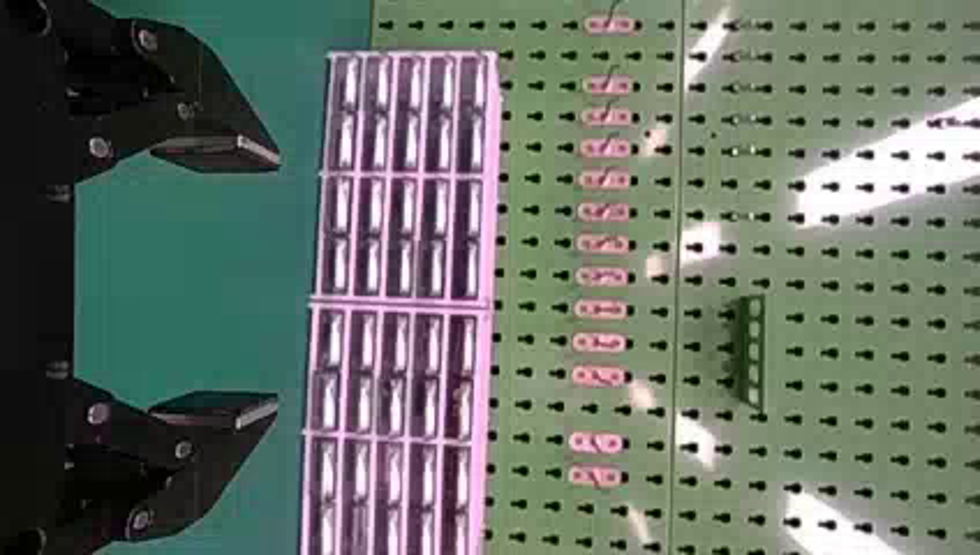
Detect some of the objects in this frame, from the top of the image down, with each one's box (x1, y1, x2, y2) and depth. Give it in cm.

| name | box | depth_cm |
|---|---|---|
| green pegboard | [372, 0, 980, 555] | 67.4 |
| pink plastic clip | [585, 16, 638, 35] | 78.1 |
| pink plastic organizer tray | [303, 51, 502, 555] | 61.8 |
| pink plastic clip | [585, 74, 633, 95] | 77.5 |
| pink plastic clip | [580, 109, 633, 127] | 77.4 |
| pink plastic clip | [580, 139, 631, 160] | 76.8 |
| pink plastic clip | [580, 169, 631, 190] | 76.6 |
| pink plastic clip | [578, 204, 631, 222] | 76.6 |
| pink plastic clip | [578, 234, 631, 254] | 76.1 |
| pink plastic clip | [576, 266, 629, 287] | 76.0 |
| green terminal block | [735, 296, 772, 412] | 70.1 |
| pink plastic clip | [576, 301, 629, 319] | 75.8 |
| pink plastic clip | [573, 333, 626, 354] | 75.3 |
| pink plastic clip | [571, 365, 626, 388] | 75.2 |
| pink plastic clip | [569, 432, 624, 453] | 74.7 |
| pink plastic clip | [569, 465, 622, 488] | 74.4 |

